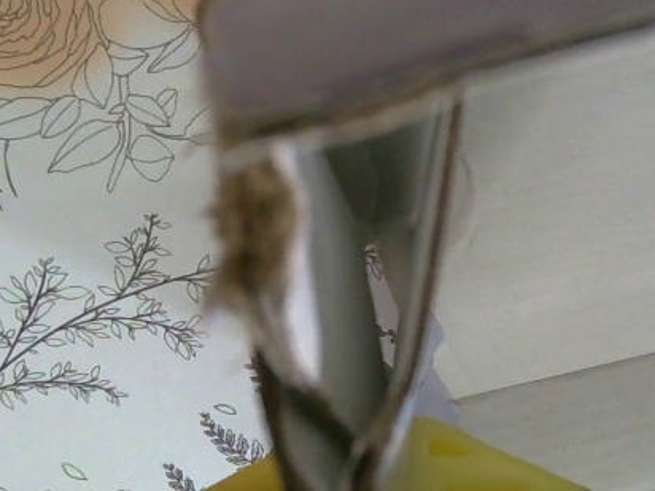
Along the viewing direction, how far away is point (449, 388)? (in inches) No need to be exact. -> around 6 inches
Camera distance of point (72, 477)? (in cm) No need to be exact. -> around 16 centimeters
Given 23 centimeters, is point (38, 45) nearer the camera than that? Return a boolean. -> true
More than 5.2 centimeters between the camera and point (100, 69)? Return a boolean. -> true
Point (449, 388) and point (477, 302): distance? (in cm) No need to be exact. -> around 2 centimeters
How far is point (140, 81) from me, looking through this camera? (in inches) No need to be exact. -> around 5 inches
